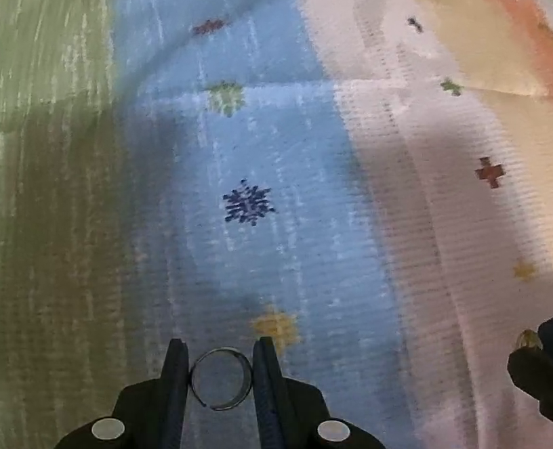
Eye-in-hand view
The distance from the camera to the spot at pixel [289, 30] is 233 millimeters.
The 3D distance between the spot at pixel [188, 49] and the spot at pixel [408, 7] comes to 165 millimeters.
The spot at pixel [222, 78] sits 211 millimeters from the camera.
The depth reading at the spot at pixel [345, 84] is 223 millimeters.
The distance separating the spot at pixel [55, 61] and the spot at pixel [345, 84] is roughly 165 millimeters.
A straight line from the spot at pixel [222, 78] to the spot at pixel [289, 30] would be 58 millimeters long.
